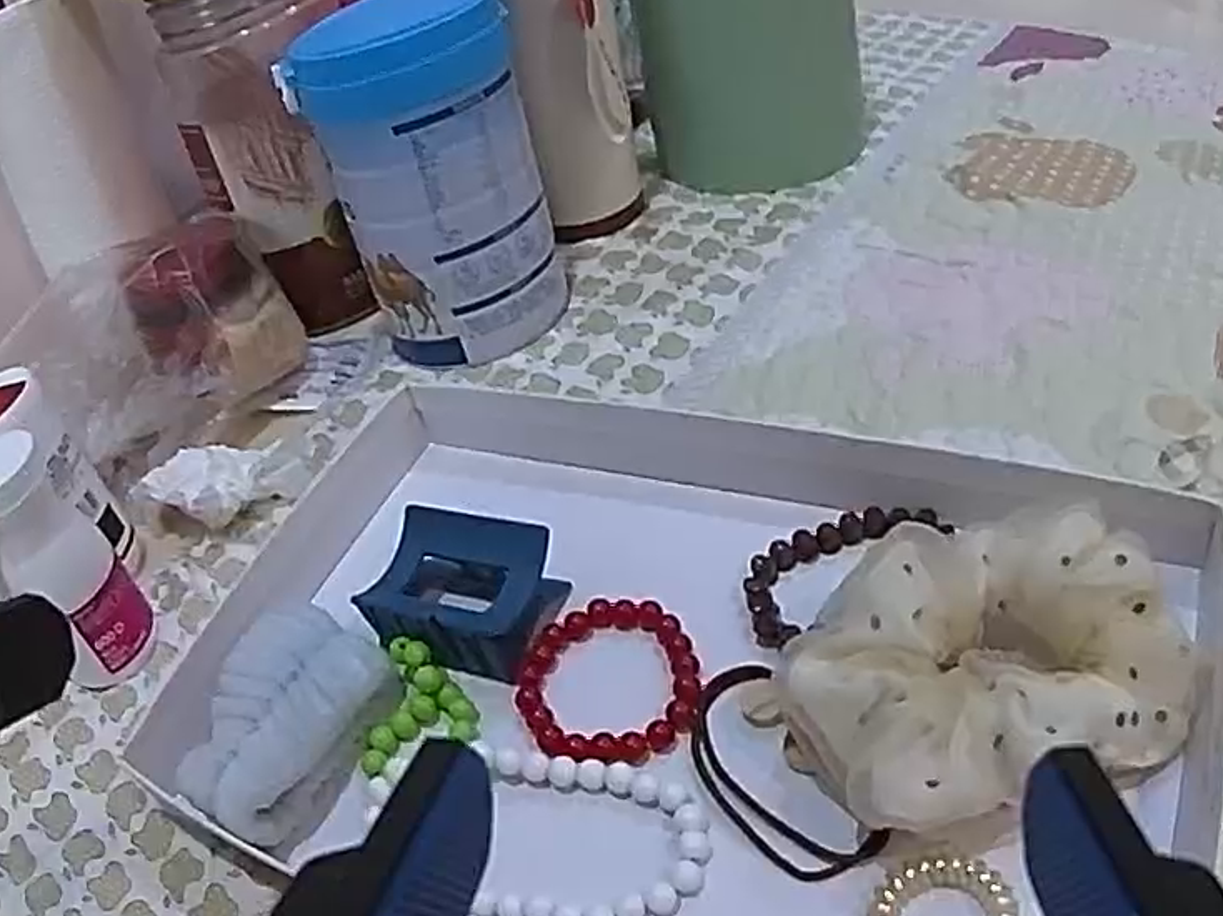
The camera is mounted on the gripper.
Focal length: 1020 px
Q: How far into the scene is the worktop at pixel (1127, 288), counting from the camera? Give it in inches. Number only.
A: 18.4
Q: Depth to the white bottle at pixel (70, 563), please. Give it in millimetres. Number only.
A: 335
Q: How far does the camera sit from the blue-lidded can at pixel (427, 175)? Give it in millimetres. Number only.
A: 421
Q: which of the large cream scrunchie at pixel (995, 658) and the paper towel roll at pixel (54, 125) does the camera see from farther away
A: paper towel roll
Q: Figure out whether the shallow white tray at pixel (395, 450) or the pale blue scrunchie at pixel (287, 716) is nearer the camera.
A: pale blue scrunchie
